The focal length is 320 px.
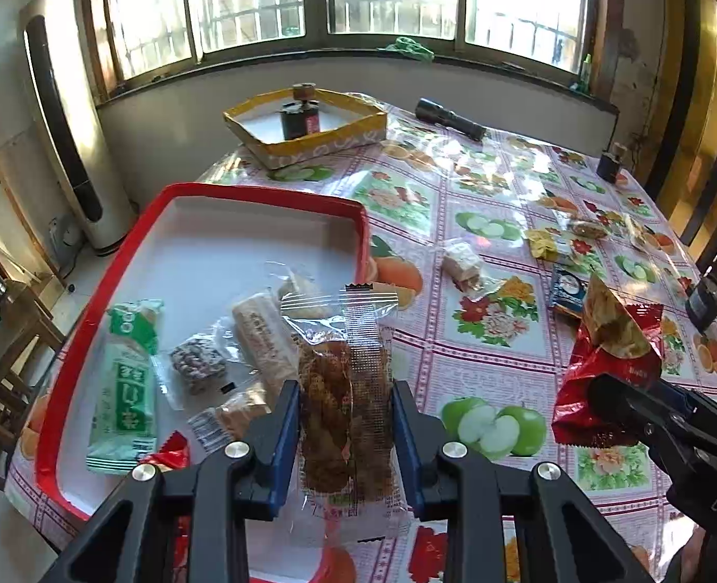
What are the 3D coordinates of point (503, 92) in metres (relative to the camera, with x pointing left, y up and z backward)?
(-0.599, 0.817, -1.034)

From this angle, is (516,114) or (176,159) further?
(176,159)

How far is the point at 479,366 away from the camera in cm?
23.6

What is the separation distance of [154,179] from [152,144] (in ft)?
0.80

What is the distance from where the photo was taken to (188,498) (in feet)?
0.19

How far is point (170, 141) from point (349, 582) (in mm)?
1884

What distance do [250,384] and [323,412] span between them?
0.09 m

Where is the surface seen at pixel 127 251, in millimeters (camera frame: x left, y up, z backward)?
(196, 37, -221)

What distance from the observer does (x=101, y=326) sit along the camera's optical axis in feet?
0.62

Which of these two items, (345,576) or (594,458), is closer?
(345,576)

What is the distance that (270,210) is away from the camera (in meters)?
0.28

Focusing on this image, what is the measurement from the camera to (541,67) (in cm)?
98.1

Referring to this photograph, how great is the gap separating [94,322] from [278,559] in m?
0.21

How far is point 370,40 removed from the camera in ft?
3.50

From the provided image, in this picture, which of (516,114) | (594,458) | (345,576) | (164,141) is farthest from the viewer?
(164,141)

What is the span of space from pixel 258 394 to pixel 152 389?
0.08 meters

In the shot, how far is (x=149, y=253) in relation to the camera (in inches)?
9.40

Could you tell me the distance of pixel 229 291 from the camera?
0.768 ft

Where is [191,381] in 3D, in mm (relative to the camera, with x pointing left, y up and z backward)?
(102, -54, -172)

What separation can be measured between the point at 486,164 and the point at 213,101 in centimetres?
135.9

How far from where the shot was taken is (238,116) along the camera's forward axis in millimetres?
520

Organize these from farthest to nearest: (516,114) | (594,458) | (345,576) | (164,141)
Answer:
(164,141)
(516,114)
(594,458)
(345,576)

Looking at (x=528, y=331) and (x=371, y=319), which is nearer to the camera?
(x=371, y=319)
